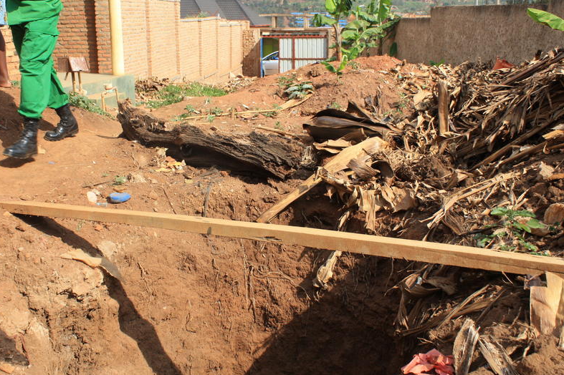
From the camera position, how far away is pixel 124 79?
9525 mm

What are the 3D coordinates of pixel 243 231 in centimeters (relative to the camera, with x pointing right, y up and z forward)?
(-21, -24, 273)

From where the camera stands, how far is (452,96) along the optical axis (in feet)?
15.1

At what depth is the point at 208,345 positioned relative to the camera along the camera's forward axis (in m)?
3.78

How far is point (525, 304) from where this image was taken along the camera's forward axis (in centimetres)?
233

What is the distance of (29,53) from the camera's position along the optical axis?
3.64 metres

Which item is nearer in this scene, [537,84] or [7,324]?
[7,324]

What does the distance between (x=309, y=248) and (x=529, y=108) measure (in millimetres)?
1932

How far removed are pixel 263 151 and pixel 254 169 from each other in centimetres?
19

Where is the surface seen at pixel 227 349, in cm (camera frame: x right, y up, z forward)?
(-41, -122, 386)

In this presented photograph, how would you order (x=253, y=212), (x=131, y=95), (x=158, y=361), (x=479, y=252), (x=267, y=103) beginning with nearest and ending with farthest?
(x=479, y=252), (x=158, y=361), (x=253, y=212), (x=267, y=103), (x=131, y=95)

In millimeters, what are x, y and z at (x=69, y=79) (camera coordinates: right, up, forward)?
(-3373, 1714, 7900)

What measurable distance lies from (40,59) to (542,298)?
140 inches

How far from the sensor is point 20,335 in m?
2.63

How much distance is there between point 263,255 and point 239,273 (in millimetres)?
239

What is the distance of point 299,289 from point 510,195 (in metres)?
1.64

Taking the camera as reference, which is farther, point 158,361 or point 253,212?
point 253,212

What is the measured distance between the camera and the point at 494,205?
3141 millimetres

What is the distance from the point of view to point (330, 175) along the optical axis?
12.9ft

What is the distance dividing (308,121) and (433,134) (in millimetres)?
1810

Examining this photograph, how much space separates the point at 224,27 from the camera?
23222 millimetres

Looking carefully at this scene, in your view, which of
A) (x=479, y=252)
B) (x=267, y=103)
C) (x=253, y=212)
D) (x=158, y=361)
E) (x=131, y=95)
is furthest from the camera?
(x=131, y=95)

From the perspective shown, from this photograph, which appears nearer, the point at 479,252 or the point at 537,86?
the point at 479,252
